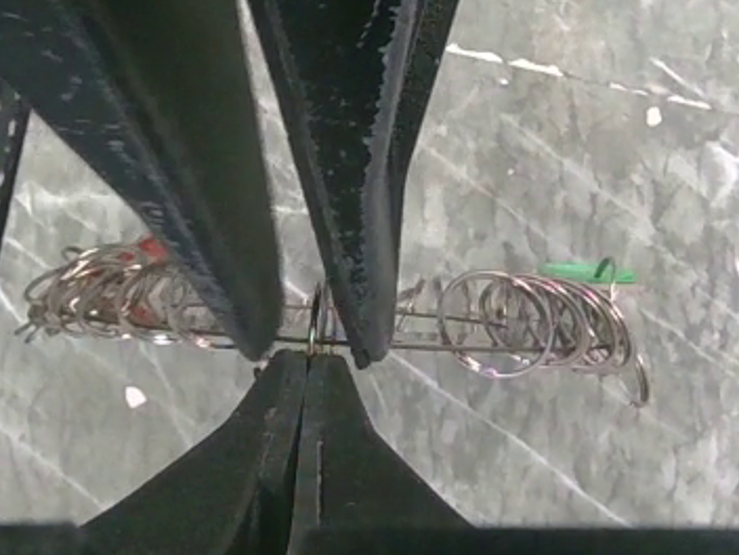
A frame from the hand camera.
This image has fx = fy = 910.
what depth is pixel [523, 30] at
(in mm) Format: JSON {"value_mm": 370}
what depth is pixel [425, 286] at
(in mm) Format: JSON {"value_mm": 377}
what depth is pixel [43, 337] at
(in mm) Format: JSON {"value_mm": 389}
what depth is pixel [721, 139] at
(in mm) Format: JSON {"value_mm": 367}
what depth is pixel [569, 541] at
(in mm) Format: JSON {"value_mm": 34}
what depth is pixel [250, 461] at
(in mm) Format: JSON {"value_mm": 96}
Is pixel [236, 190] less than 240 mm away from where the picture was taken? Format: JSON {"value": true}
